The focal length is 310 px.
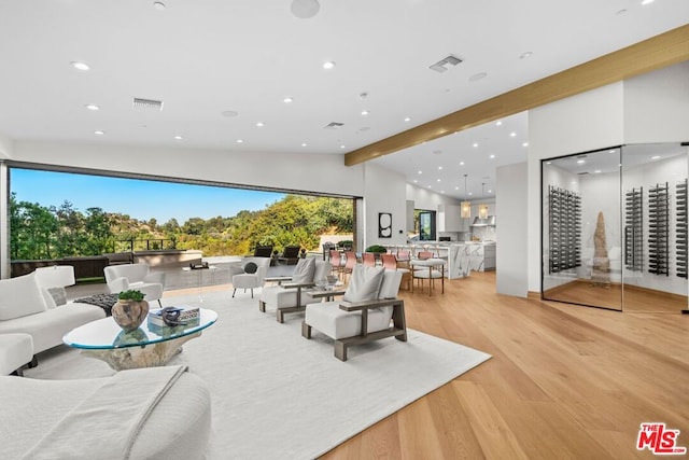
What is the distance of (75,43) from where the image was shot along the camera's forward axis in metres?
3.13

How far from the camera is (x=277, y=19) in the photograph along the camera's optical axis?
10.2 feet

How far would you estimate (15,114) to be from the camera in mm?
4504

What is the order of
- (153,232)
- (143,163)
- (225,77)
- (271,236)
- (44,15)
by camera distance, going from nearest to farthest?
(44,15)
(225,77)
(143,163)
(153,232)
(271,236)

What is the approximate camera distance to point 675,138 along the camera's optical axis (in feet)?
14.6

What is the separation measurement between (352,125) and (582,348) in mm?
5573

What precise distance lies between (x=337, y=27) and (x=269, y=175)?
5591mm

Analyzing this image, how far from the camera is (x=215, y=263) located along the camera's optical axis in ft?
35.0

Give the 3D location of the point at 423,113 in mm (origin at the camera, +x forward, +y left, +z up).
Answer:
(6438, -1650, 2424)

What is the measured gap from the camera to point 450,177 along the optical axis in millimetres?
11812

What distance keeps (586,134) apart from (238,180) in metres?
7.22

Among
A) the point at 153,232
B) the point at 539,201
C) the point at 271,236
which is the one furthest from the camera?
the point at 271,236

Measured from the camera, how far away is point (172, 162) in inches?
273

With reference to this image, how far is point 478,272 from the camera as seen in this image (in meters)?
10.0

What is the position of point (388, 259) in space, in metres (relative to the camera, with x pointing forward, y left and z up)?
(6.08, -0.86, -0.57)

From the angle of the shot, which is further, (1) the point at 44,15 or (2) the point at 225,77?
(2) the point at 225,77

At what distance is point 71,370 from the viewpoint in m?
2.86

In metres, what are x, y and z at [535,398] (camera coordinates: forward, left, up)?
(2.35, -1.45, -1.28)

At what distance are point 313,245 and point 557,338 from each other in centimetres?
1216

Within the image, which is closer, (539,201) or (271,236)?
(539,201)

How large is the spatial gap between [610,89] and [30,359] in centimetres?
758

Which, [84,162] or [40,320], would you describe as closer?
[40,320]

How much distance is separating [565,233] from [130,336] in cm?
646
